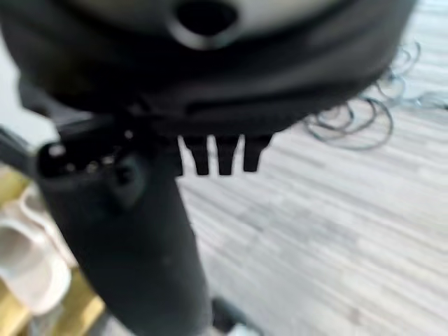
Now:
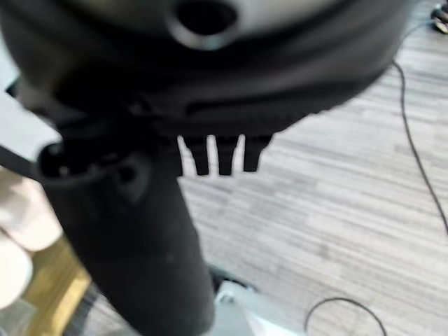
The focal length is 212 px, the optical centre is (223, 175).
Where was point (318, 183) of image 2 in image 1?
[359, 238]
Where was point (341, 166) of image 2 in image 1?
[388, 225]
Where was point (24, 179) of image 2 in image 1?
hidden
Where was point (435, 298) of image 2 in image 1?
out of view
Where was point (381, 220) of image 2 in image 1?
[427, 295]
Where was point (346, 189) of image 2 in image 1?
[390, 251]
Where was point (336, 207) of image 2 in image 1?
[376, 270]
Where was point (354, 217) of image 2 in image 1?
[396, 285]
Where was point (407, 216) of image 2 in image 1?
out of view
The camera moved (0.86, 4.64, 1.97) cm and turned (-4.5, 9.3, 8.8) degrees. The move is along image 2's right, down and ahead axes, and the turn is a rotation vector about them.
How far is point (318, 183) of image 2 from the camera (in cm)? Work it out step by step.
Match in image 1: (359, 238)
Lens distortion: small
Corrected for the turn = (359, 238) rotated by (4.5, -9.3, -8.8) degrees = (319, 199)
Shift in y = 199 - 183 = 16 px
Pixels from centre = 199 - 175 = 24 px
Depth = (focal length * move down - pixels from centre * move ahead) / shift = (212 * 4.64 - 24 * 1.97) / 16 = (983.68 - 47.28) / 16 = 936.4 / 16 = 58.5 cm
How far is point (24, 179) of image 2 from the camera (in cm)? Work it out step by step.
Match in image 1: hidden, so can't triangulate
Depth: about 35.7 cm
